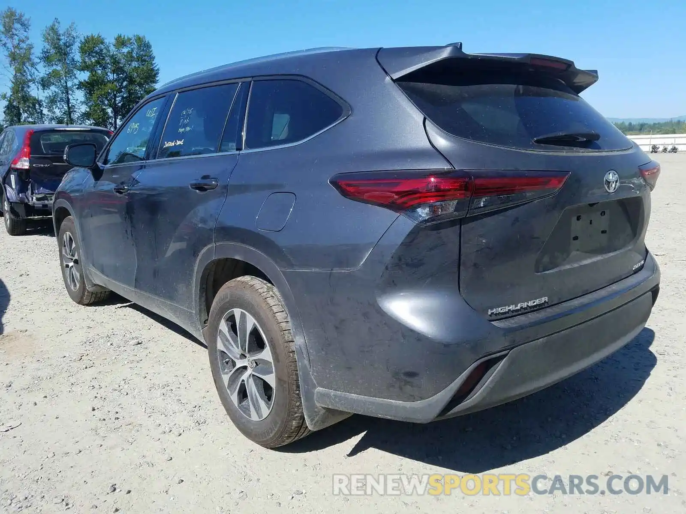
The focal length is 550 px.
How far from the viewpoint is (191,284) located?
320cm

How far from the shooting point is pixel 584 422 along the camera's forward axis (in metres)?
2.92

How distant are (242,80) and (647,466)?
285 cm

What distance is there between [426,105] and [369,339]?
37.6 inches

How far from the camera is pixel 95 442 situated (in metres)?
2.93

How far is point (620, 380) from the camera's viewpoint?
3.39m

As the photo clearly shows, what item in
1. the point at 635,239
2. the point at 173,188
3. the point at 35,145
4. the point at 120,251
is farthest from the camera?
the point at 35,145

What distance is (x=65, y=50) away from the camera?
60.8 metres

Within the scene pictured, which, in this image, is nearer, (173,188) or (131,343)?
(173,188)

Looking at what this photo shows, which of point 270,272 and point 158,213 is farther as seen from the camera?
point 158,213

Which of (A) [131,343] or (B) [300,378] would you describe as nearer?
(B) [300,378]

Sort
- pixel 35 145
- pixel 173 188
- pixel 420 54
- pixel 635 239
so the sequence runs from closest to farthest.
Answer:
pixel 420 54 → pixel 635 239 → pixel 173 188 → pixel 35 145

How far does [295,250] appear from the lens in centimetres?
234

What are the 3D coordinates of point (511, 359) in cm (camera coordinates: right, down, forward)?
(65, 40, 211)

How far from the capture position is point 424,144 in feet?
6.84

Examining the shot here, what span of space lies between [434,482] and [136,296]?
251 cm

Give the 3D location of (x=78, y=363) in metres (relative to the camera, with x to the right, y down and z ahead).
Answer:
(-1.92, 0.77, 3.97)

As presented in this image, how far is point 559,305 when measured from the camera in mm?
2309

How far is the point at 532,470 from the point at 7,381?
3.35 meters

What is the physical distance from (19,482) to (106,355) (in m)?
1.56

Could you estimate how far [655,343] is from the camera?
3.90 metres

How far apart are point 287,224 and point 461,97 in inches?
35.6

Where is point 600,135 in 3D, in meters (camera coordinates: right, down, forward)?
(1.21, -0.58, 2.59)
